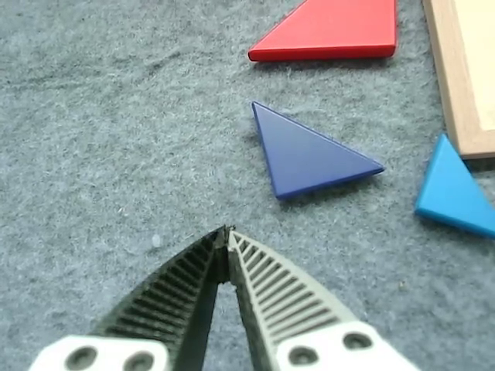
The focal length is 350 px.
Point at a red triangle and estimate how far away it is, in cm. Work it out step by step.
Location: (323, 28)
Endpoints: (270, 31), (396, 26)
Apparent span = √((396 − 270)² + (31 − 26)²) = 126 px
Real span ≈ 5.7 cm
Distance from the camera = focal length × real span ÷ apparent span = 350 × 5.7 ÷ 126 = 15.8 cm
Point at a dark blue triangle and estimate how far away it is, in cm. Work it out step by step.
Location: (306, 161)
Endpoints: (288, 197), (319, 134)
Apparent span = √((319 − 288)² + (197 − 134)²) = 70 px
Real span ≈ 3.1 cm
Distance from the camera = focal length × real span ÷ apparent span = 350 × 3.1 ÷ 70 = 15.5 cm
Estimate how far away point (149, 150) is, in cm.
17.8
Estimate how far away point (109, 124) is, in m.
0.19
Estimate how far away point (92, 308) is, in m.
0.16
